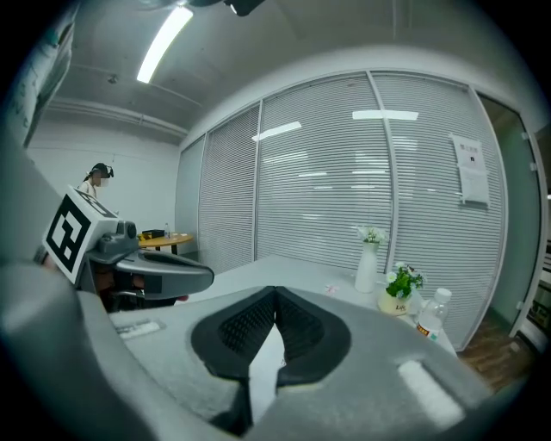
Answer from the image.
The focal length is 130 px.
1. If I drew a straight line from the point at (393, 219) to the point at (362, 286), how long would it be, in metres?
~0.482 metres
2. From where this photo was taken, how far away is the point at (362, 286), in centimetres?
~50.2 centimetres
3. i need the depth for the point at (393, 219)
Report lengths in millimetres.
~643 millimetres
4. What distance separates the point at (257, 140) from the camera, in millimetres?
~1174 millimetres
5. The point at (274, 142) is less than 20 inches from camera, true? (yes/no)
no
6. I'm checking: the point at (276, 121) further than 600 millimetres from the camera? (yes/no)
yes
